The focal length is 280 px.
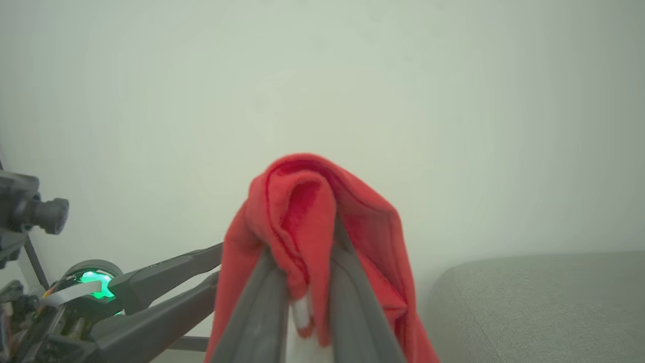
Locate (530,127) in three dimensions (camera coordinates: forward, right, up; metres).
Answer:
(0.497, 0.376, 0.097)

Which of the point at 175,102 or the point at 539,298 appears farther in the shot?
the point at 175,102

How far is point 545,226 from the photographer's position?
0.532 meters

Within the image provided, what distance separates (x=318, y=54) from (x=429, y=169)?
0.991ft

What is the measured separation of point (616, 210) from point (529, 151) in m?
0.215

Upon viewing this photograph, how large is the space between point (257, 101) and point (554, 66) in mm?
535

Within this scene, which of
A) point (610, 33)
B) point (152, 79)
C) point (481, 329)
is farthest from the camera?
point (152, 79)

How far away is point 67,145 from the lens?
0.629m

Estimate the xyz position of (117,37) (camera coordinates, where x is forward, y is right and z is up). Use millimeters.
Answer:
(558, -415, 293)

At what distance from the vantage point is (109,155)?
24.58 inches

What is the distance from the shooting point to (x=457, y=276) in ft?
1.680

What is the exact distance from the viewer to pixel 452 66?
1.629ft

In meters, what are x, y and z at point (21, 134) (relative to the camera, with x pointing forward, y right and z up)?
(0.635, -0.734, 0.117)

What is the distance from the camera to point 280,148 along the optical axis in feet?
1.878

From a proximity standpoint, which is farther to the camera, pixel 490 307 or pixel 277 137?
pixel 277 137

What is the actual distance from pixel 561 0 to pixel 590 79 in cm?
14.0

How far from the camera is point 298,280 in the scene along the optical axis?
0.073 m

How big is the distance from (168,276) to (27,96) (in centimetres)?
78.4

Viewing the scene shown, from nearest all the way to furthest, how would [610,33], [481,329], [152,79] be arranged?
[481,329], [610,33], [152,79]

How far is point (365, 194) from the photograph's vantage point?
9.3cm

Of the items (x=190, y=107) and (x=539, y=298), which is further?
(x=190, y=107)

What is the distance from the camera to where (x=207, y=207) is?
62.6cm

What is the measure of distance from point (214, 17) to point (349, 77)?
27.7cm
